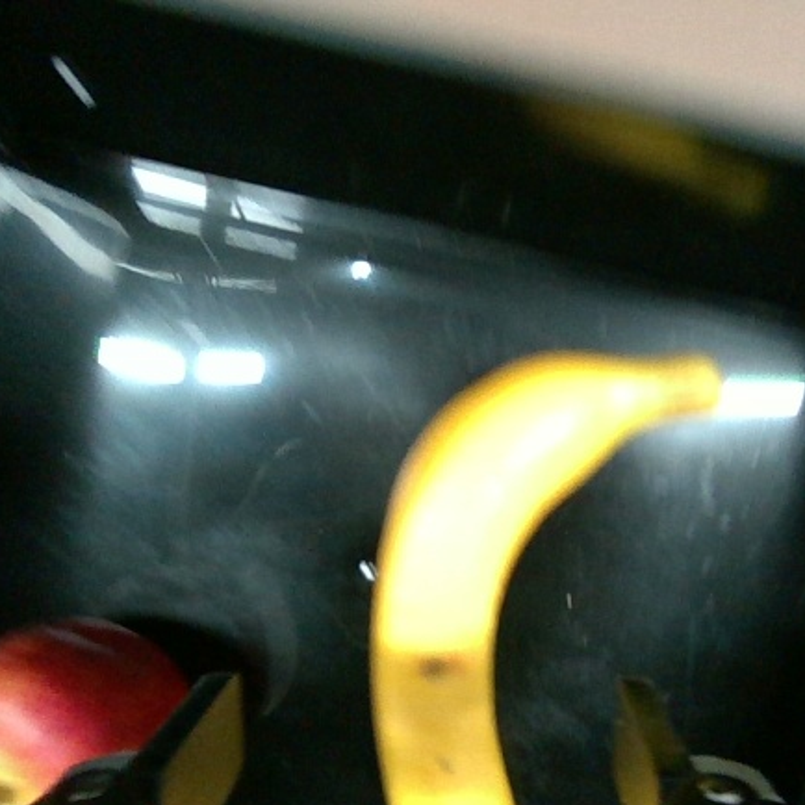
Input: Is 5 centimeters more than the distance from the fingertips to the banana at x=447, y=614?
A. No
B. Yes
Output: B
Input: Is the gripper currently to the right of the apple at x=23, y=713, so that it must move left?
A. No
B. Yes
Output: B
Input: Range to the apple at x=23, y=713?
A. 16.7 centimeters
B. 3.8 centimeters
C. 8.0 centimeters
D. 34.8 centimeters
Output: A
